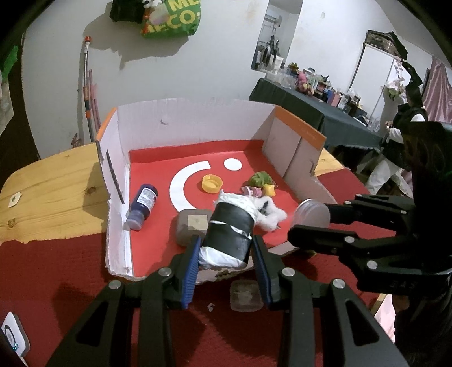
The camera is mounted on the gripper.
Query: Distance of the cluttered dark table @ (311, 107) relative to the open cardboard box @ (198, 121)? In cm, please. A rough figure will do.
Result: 80
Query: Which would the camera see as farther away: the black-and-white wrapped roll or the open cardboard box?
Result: open cardboard box
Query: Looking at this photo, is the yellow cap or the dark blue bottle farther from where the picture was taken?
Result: yellow cap
